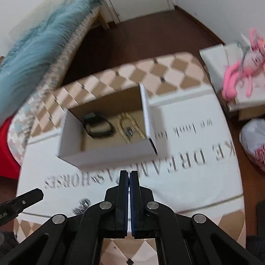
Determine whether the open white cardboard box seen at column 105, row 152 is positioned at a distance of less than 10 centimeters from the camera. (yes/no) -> No.
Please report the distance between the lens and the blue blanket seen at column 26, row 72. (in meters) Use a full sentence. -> The range from the camera to the blue blanket seen at column 26, row 72 is 0.500 meters.
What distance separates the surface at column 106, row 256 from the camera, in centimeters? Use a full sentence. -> The surface at column 106, row 256 lies at roughly 20.4 centimeters from the camera.
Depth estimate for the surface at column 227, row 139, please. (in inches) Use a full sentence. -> Along the camera's viewing axis, the surface at column 227, row 139 is 9.6 inches out.
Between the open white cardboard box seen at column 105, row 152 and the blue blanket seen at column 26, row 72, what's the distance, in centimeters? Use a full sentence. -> The segment joining the open white cardboard box seen at column 105, row 152 and the blue blanket seen at column 26, row 72 has a length of 56.4 centimeters.
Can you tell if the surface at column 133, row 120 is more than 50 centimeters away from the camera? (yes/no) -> No.
